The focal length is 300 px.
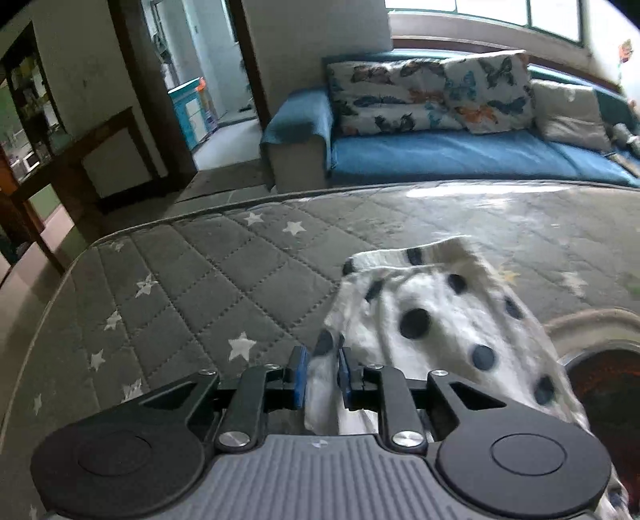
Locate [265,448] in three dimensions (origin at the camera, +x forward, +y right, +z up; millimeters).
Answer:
(59, -13, -37)

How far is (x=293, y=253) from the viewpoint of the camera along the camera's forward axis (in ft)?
0.872

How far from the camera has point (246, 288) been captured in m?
0.245

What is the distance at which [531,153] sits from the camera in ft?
3.157

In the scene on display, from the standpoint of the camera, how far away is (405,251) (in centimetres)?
22.8

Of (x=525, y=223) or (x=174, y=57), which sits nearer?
(x=525, y=223)

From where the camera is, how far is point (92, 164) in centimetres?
168.0

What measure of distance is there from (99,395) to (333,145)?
1176 millimetres

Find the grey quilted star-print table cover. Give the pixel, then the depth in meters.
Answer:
(192, 288), 0.256 meters

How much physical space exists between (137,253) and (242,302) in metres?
0.190

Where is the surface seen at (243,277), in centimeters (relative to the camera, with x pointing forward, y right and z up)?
(25.5, -6.9, 0.4)

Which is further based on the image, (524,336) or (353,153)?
(353,153)

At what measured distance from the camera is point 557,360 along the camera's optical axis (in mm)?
154

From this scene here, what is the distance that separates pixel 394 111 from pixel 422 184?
1121 millimetres

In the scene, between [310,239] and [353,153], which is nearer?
[310,239]

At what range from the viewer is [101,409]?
181 millimetres

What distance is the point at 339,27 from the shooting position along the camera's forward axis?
3.789 feet

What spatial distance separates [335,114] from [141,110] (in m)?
1.365
